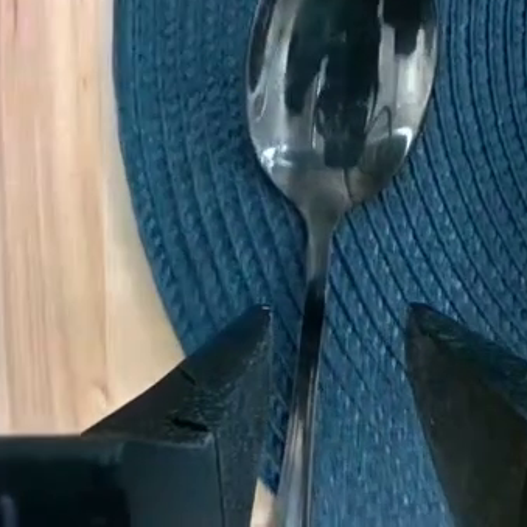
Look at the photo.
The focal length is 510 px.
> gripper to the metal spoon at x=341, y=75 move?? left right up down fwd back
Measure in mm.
left: 3 millimeters, up: 51 millimeters, forward: 25 millimeters
